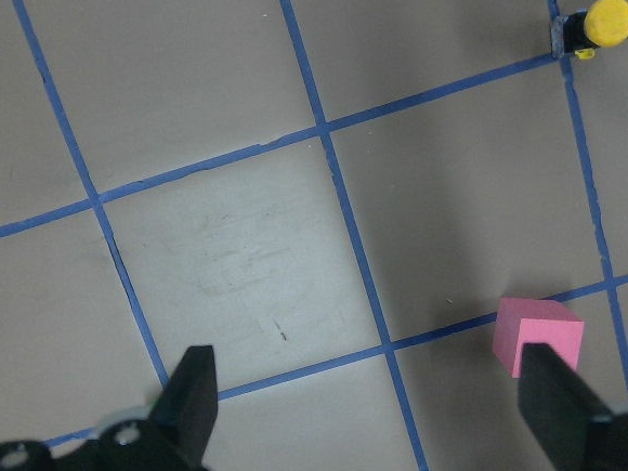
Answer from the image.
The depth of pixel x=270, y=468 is 0.566 m.
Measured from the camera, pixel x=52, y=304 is 0.534 m away.
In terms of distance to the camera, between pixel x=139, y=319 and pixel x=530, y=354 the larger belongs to pixel x=139, y=319.
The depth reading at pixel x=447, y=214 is 0.503 m.
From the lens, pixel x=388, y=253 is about 0.513 m away.
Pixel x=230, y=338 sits 0.536 m from the camera.
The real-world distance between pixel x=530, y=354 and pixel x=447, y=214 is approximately 0.379 m.
